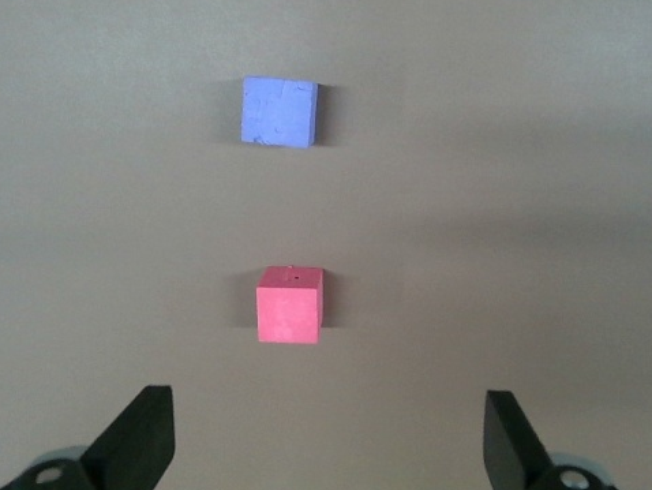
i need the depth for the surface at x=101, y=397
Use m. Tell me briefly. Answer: The depth is 0.642 metres.
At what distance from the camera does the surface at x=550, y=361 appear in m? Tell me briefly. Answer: Roughly 0.588 metres.
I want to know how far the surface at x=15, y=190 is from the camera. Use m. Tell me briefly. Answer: 0.575 metres, roughly.
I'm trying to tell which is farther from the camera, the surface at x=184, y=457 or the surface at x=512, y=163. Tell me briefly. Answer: That's the surface at x=184, y=457.
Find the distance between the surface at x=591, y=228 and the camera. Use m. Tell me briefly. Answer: 0.541 metres, roughly.
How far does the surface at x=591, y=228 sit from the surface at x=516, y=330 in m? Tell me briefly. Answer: About 0.138 metres apart.
